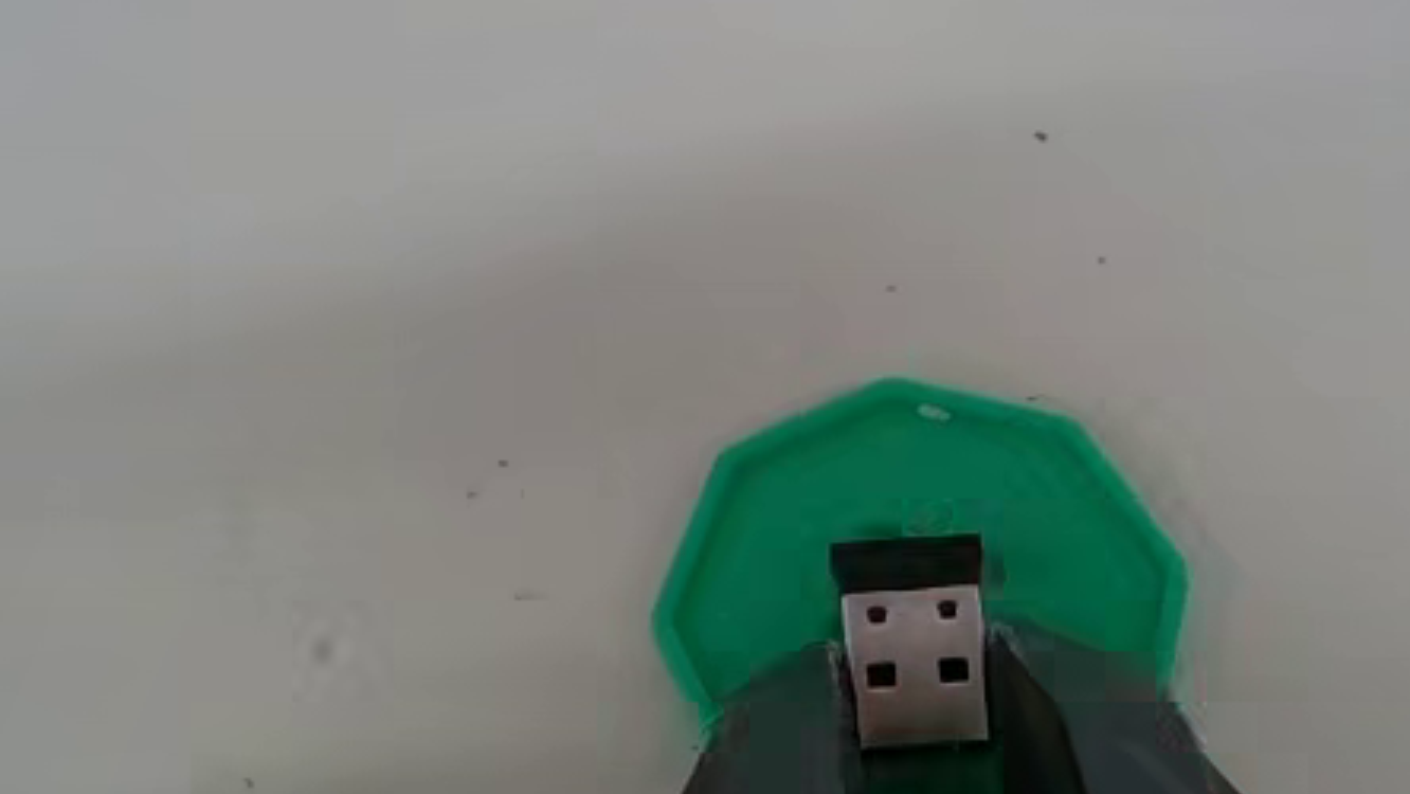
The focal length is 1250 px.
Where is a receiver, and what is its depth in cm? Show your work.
Location: (922, 665)
Opposite edges: (904, 537), (919, 743)
Span in the image = sqrt((919 - 904)^2 + (743 - 537)^2) = 207 px
True span: about 1.7 cm
Depth = focal length * true span / span in the image = 1250 * 1.7 / 207 = 10.3 cm
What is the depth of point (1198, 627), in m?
0.113
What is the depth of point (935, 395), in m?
0.126
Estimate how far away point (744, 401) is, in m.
0.129
